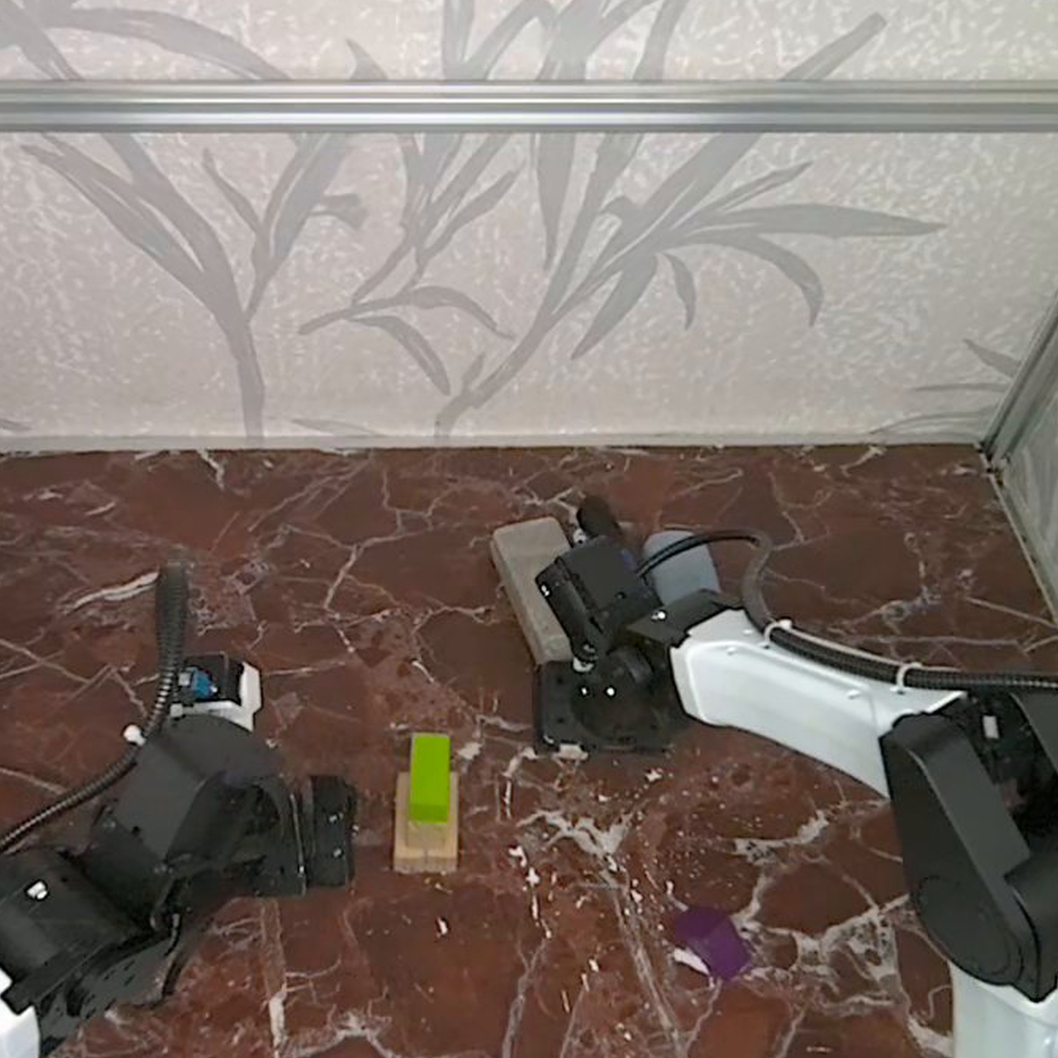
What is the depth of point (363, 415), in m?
1.256
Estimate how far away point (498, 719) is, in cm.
102.8
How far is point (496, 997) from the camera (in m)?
0.874
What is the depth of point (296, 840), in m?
0.686
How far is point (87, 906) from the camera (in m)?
0.547
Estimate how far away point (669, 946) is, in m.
0.899
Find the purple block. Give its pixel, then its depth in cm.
(708, 930), 88.9 cm
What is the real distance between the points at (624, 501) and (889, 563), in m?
0.265
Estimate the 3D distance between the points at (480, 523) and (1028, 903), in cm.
70.9
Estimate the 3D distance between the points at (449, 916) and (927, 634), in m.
0.533
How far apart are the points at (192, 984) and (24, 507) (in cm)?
53.7
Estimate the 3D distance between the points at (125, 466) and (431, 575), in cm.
35.1
